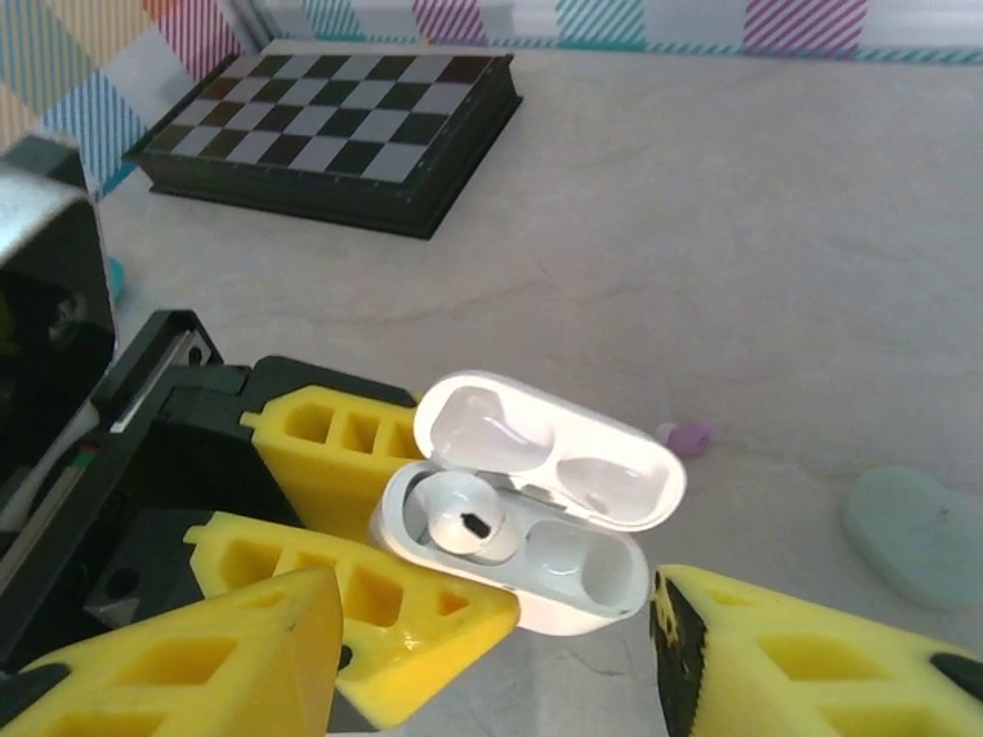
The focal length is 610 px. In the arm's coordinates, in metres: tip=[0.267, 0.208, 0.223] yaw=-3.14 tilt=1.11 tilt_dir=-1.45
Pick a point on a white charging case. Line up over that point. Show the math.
White charging case: pixel (530, 538)
Going straight down, the gripper lands at: (609, 735)
Offset right in the picture ≈ 0.002 m
Offset up in the picture ≈ 0.019 m
Picture right, in the arm's axes = (cos(yaw), sin(yaw)) = (cos(-3.14), sin(-3.14)) = (-1.000, -0.002)
Picture up, in the arm's axes = (-sin(yaw), cos(yaw)) = (0.002, -1.000)
Move = offset right * picture right + offset up * picture up = 0.002 * (-1.000, -0.002) + 0.019 * (0.002, -1.000) = (-0.002, -0.019) m
Goal = tip + move = (0.267, 0.208) + (-0.002, -0.019) = (0.265, 0.189) m
Length of the move = sqrt((-0.002)^2 + (-0.019)^2) = 0.019 m
Already lined up (within 0.02 m)? 0.019 < 0.02, so yes
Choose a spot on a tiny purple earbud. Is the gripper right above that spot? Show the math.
Tiny purple earbud: pixel (687, 439)
Going straight down, the gripper lands at: (609, 735)
Offset right in the picture ≈ 0.057 m
Offset up in the picture ≈ 0.129 m
Picture right, in the arm's axes = (cos(yaw), sin(yaw)) = (cos(-3.14), sin(-3.14)) = (-1.000, -0.002)
Picture up, in the arm's axes = (-sin(yaw), cos(yaw)) = (0.002, -1.000)
Move = offset right * picture right + offset up * picture up = 0.057 * (-1.000, -0.002) + 0.129 * (0.002, -1.000) = (-0.057, -0.129) m
Goal = tip + move = (0.267, 0.208) + (-0.057, -0.129) = (0.210, 0.079) m
Length of the move = sqrt((-0.057)^2 + (-0.129)^2) = 0.141 m
Lined up (within 0.02 m)? 0.141 >= 0.02, so no
